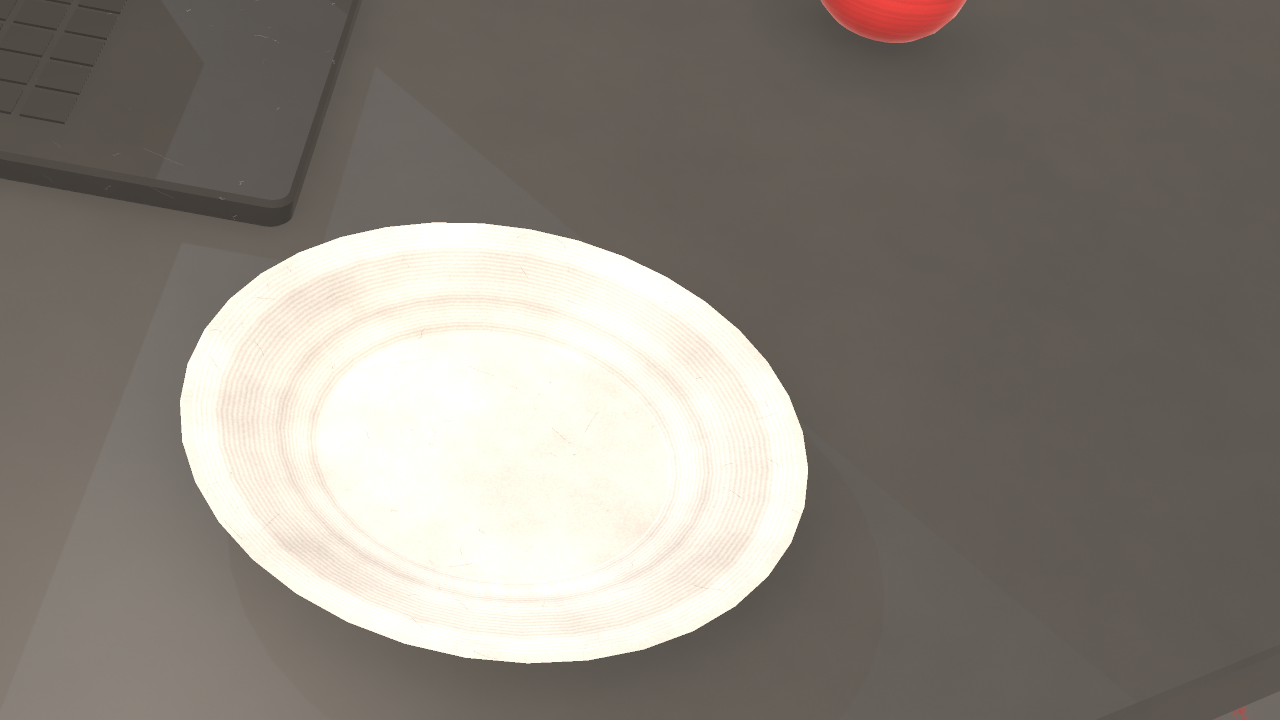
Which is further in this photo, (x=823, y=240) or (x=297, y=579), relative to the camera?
(x=823, y=240)

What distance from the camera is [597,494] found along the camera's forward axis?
0.614 meters

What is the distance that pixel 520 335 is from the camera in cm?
66.4

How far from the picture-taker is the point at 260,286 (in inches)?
25.09

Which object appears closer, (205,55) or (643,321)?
(643,321)

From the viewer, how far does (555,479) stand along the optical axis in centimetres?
61.5

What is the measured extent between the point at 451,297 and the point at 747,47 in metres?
0.237

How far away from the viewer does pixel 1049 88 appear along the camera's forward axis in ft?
2.827

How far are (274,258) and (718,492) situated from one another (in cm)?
18.1

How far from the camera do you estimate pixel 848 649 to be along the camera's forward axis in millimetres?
590

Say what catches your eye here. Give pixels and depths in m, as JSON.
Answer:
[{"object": "plate", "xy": [493, 442], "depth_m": 0.622}]

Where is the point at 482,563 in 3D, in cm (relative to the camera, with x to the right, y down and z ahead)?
(-4.7, 6.1, 58.3)

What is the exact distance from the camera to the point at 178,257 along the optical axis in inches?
26.28

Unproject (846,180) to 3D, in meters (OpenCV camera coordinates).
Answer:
(0.082, -0.072, 0.778)

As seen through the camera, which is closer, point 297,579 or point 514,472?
point 297,579

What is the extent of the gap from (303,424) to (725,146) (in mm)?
244

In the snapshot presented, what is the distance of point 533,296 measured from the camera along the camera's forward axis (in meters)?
0.671

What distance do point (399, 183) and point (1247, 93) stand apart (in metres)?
0.408
